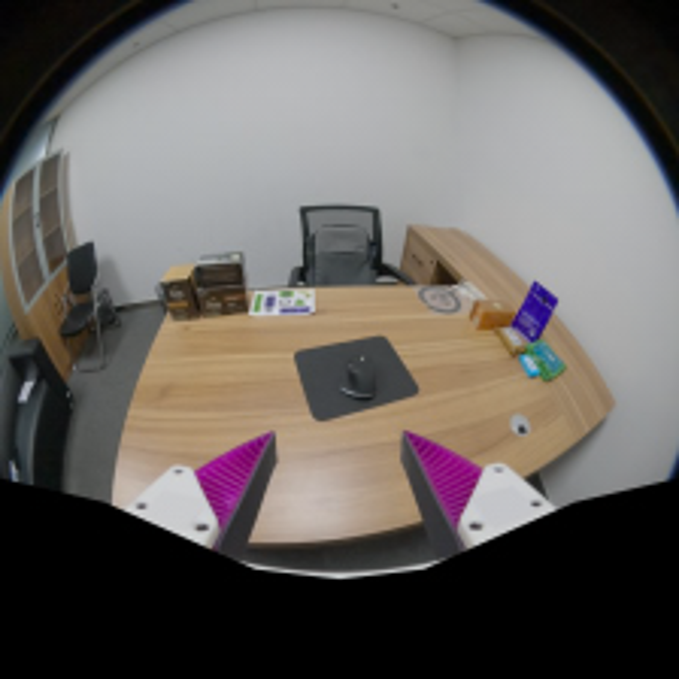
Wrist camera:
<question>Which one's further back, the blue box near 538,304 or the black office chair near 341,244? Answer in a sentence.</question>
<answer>It would be the black office chair.</answer>
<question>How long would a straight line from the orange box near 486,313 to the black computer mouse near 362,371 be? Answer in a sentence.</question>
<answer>My estimate is 470 mm.</answer>
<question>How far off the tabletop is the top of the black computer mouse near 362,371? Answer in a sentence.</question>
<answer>Its top is 34 mm up.</answer>
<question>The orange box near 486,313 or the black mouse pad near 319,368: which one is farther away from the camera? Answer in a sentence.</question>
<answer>The more distant is the orange box.</answer>
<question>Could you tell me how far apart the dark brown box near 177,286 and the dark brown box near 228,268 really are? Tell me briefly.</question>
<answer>About 162 mm apart.</answer>
